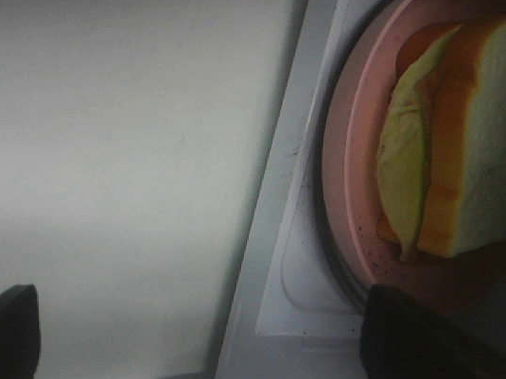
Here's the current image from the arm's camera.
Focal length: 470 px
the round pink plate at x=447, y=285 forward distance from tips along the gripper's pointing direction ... 6.4 inches.
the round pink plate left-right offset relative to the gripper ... Right by 6.3 inches.
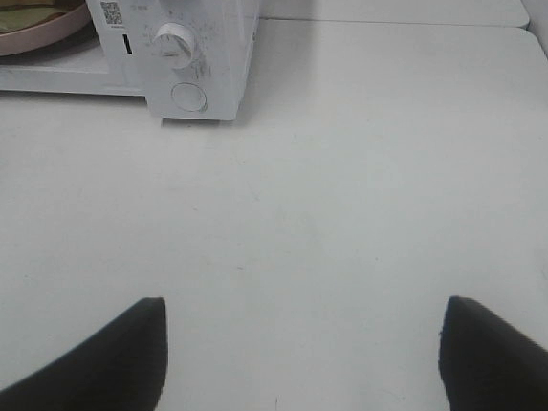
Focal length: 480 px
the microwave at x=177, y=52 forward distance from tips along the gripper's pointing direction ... 14.2 inches.
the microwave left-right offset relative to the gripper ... Left by 4.3 inches.
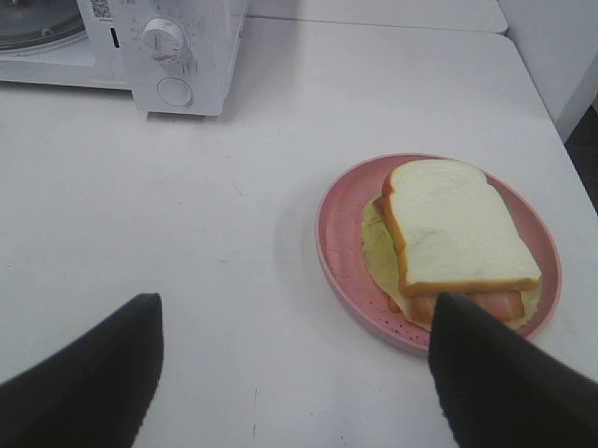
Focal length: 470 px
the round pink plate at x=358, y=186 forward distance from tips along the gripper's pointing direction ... 13.1 inches.
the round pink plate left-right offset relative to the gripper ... Right by 2.6 inches.
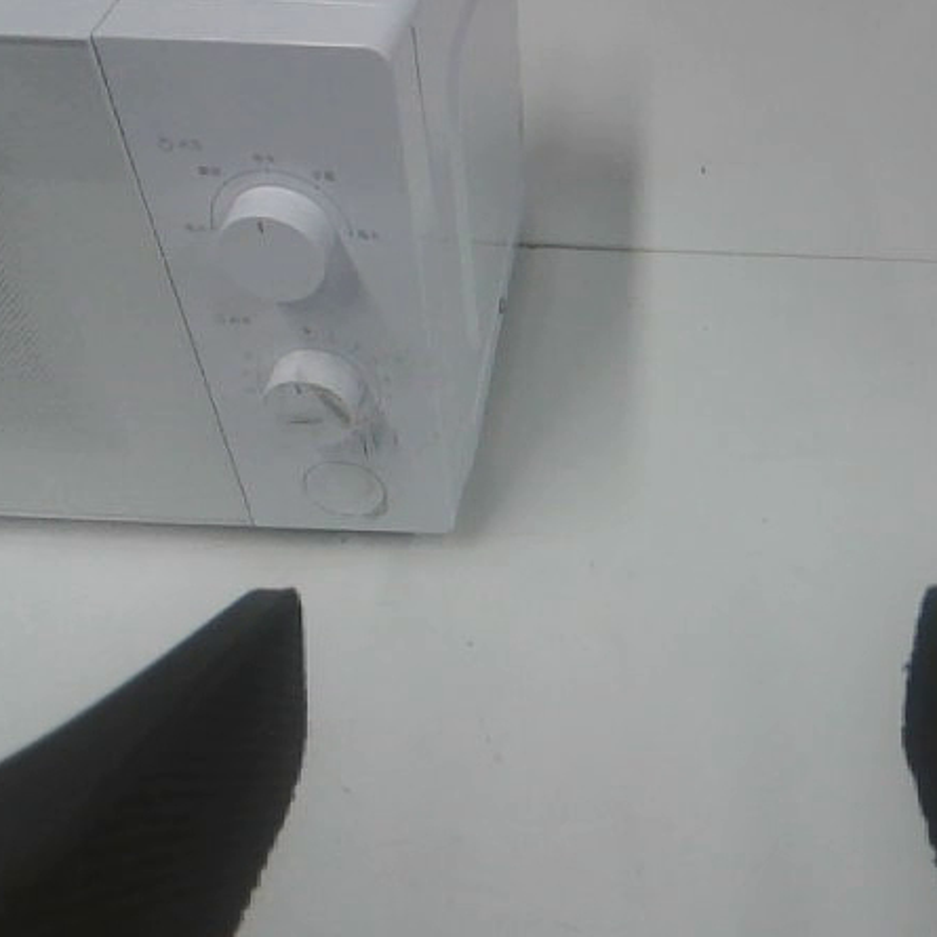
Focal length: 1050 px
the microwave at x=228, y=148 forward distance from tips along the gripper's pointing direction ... 10.0 inches.
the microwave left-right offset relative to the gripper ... Left by 4.7 inches.
